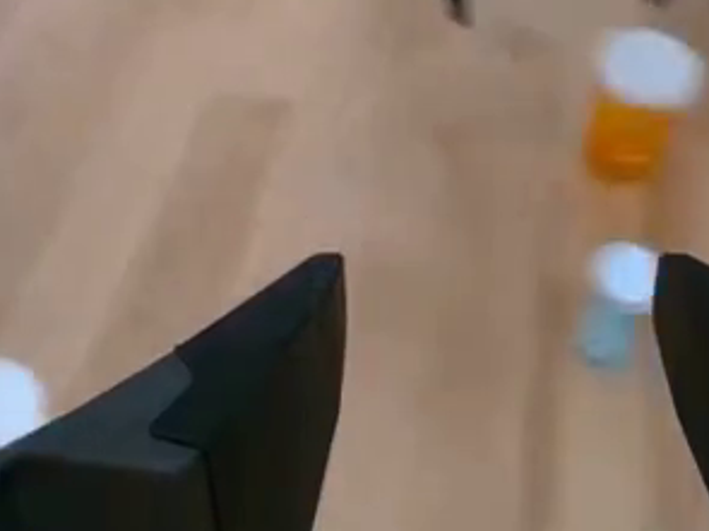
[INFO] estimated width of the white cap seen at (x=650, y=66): 1.8 in
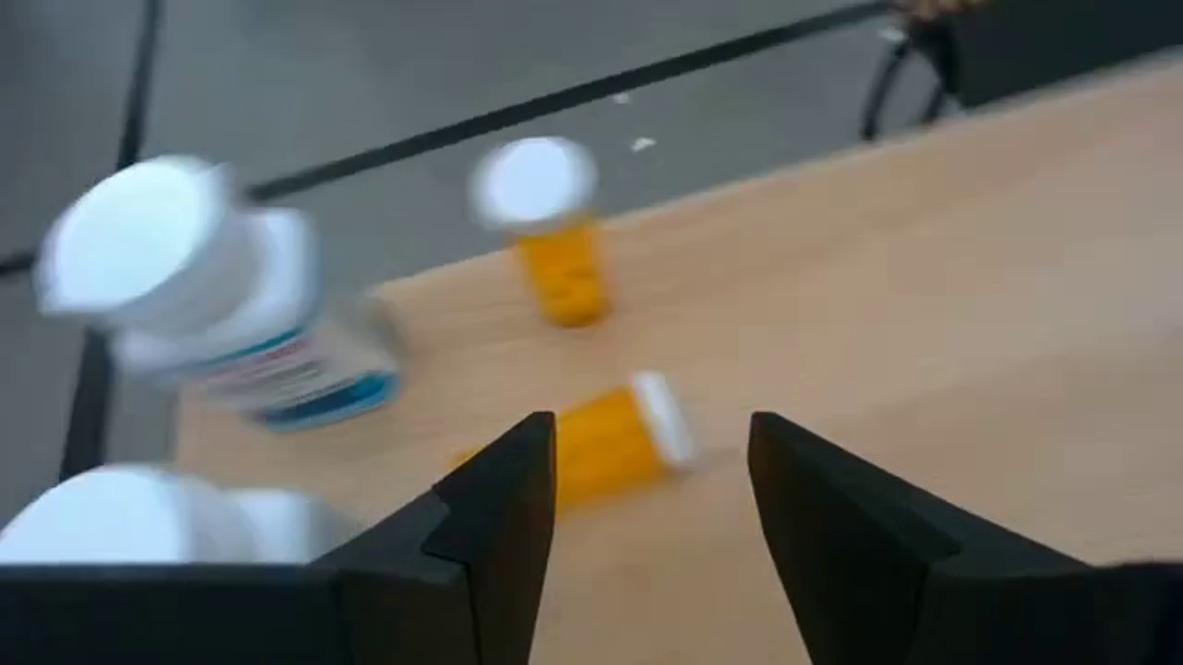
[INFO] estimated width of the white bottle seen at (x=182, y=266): 1.9 in
